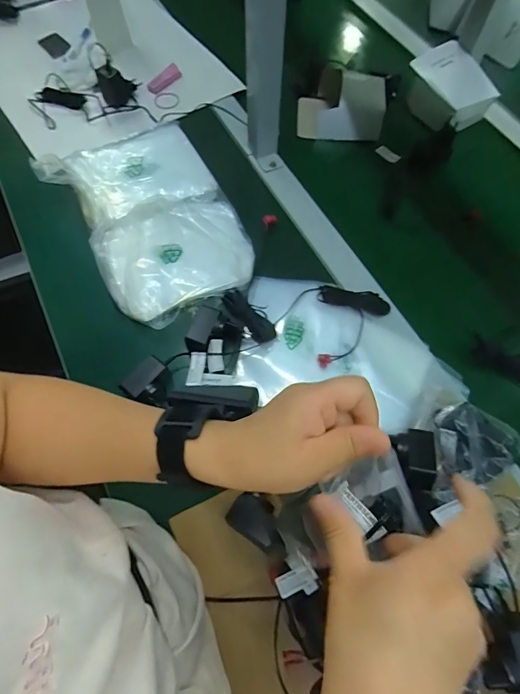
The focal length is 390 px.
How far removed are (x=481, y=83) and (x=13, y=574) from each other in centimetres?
93.1

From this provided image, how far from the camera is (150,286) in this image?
1.747 ft

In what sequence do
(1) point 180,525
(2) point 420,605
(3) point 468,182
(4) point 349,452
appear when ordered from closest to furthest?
(2) point 420,605
(4) point 349,452
(1) point 180,525
(3) point 468,182

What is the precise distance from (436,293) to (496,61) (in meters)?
0.482

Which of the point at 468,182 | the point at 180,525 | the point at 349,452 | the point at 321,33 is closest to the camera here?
the point at 349,452

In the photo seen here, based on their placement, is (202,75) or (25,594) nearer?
(25,594)

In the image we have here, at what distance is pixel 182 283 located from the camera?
1.829 feet

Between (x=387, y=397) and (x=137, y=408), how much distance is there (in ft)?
1.068

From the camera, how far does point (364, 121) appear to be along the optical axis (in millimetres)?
699

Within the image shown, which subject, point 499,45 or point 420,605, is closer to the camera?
point 420,605

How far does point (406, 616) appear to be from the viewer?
0.174 metres

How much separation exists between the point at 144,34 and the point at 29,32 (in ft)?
0.788

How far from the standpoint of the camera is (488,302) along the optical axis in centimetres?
75.7

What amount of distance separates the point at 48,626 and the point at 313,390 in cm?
17.4

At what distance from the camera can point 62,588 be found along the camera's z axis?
0.195 meters

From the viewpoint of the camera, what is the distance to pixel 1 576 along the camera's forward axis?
6.74 inches

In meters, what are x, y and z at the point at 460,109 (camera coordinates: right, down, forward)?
(0.352, -0.415, 0.688)

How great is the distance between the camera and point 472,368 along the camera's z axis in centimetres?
55.8

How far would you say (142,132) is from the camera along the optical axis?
680mm

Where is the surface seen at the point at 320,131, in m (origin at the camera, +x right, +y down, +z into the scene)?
(0.112, -0.400, 0.728)

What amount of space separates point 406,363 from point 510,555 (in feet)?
0.781

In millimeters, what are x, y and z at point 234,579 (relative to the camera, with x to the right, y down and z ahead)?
(-27, 252, 426)

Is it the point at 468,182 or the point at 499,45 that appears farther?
the point at 499,45
